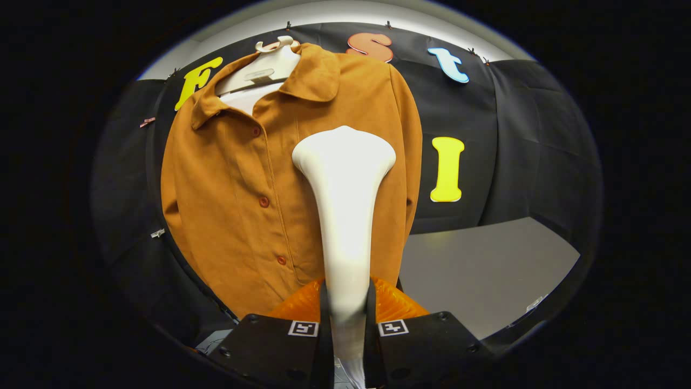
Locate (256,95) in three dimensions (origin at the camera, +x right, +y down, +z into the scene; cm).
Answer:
(-11.6, -15.1, 15.8)

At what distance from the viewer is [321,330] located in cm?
6.2

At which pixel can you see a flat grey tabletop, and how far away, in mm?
(486, 270), 211 mm

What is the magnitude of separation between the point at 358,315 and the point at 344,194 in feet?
0.34

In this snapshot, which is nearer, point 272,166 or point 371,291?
point 371,291

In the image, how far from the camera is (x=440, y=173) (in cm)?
64.6

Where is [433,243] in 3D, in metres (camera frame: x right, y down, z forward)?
(0.166, 0.097, 0.317)

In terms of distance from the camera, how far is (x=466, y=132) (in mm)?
581

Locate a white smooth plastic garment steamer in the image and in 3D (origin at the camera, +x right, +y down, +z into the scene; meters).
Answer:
(344, 216), at (-0.004, 0.011, 0.116)

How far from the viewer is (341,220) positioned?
0.12 meters

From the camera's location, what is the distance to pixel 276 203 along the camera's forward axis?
200 millimetres

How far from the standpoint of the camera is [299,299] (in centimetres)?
9.5

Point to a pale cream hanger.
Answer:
[265, 67]

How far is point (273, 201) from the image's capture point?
19.9 cm

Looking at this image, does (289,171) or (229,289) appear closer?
(289,171)

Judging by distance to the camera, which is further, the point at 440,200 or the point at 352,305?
the point at 440,200

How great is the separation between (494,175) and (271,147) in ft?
3.08

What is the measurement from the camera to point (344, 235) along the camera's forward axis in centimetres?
11.4

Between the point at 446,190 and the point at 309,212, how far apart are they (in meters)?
0.66

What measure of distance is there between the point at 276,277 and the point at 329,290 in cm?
16.4
